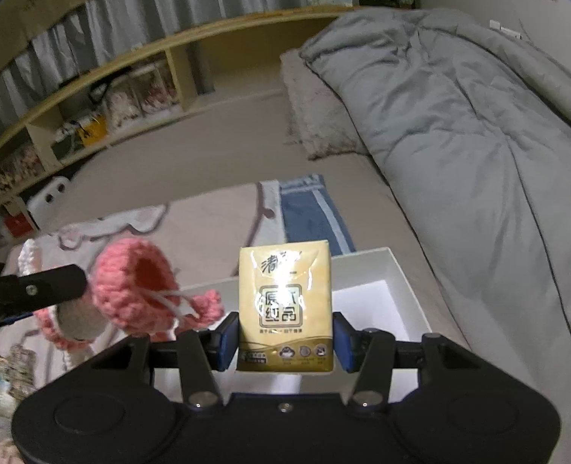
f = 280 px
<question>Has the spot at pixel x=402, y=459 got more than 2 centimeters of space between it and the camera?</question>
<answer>yes</answer>
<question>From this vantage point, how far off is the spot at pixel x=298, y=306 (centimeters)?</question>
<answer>Somewhere near 12.2 centimeters.</answer>
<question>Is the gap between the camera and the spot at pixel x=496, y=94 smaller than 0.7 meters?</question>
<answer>yes</answer>
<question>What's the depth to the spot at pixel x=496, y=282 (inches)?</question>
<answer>Depth: 8.7 inches.</answer>
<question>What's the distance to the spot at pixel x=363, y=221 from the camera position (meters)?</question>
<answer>Maybe 0.408 meters.</answer>
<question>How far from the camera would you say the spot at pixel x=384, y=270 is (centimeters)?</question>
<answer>28.7 centimeters, roughly.</answer>
